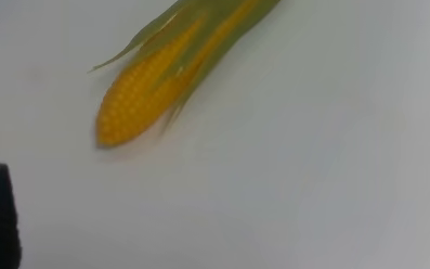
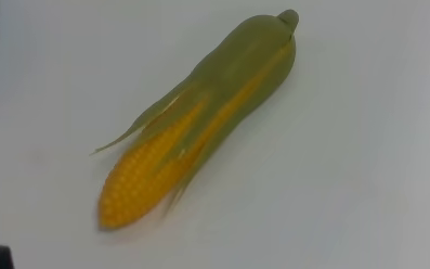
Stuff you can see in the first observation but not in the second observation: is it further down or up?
down
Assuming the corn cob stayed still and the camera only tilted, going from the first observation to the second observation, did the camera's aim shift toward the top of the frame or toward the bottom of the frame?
toward the top of the frame
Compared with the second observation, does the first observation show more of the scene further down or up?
down
